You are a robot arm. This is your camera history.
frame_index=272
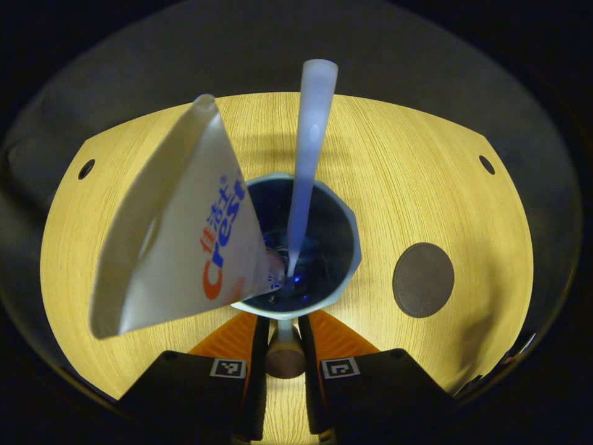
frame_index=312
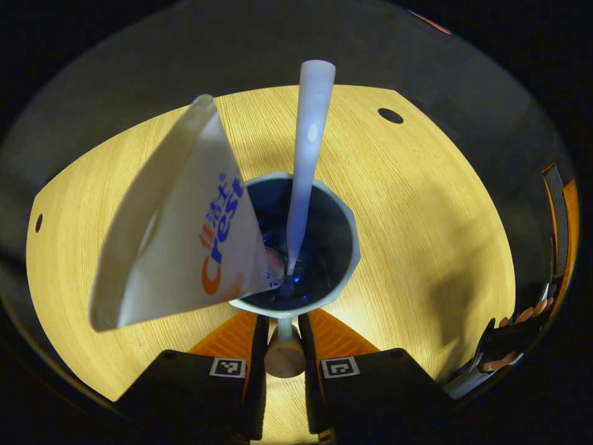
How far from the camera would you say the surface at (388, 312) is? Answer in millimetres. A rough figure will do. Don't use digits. One hundred ninety-eight millimetres.
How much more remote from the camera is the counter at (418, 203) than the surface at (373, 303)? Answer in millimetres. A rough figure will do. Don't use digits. Forty-nine millimetres.
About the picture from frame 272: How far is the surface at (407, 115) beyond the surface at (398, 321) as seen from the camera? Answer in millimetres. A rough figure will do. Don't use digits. One hundred thirty-four millimetres.
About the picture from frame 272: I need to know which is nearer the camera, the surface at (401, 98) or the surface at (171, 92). The surface at (171, 92).
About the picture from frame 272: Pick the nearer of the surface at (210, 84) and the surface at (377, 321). The surface at (377, 321).
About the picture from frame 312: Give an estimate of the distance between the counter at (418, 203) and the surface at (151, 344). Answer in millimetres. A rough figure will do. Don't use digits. Four hundred forty-five millimetres.
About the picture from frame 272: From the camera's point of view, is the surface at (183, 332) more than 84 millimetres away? Yes.
